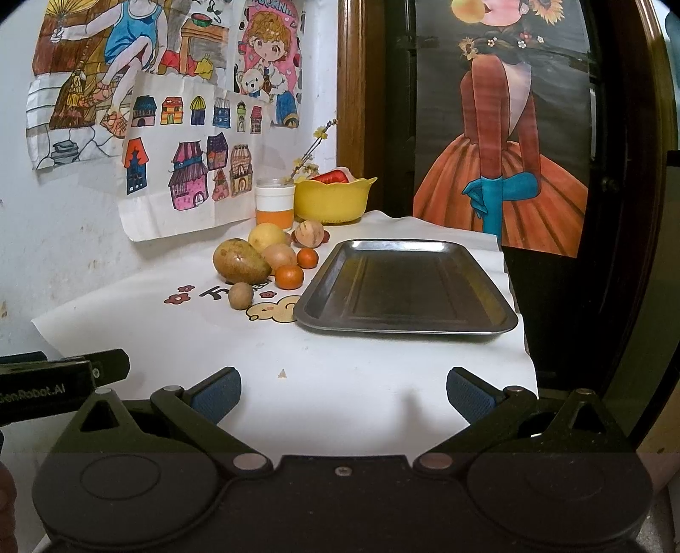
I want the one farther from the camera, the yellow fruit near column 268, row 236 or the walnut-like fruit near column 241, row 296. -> yellow fruit
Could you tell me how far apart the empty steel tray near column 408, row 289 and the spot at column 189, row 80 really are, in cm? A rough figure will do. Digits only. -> 47
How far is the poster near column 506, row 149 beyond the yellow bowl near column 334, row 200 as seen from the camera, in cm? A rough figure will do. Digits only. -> 17
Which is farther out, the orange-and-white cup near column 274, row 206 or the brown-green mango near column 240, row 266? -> orange-and-white cup
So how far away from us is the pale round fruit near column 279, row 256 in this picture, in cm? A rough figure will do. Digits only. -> 39
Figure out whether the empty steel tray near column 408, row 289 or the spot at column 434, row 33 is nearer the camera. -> empty steel tray near column 408, row 289
